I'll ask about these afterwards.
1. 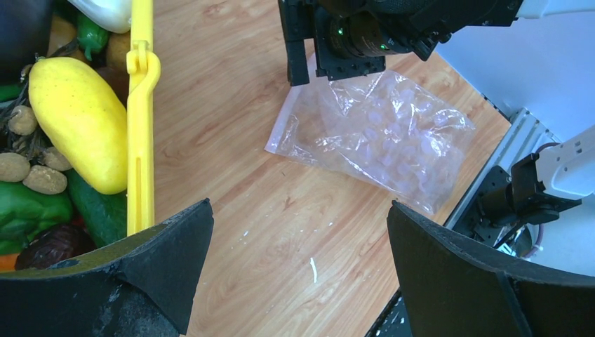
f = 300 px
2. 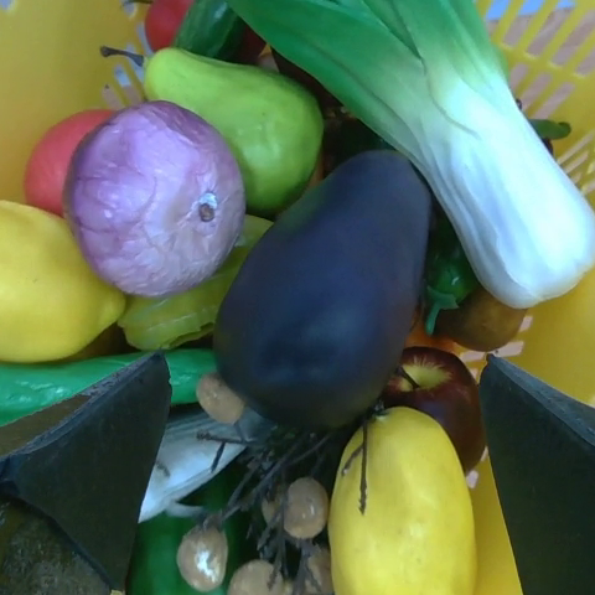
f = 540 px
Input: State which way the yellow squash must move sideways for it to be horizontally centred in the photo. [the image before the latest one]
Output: Right.
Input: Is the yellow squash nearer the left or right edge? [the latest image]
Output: Right.
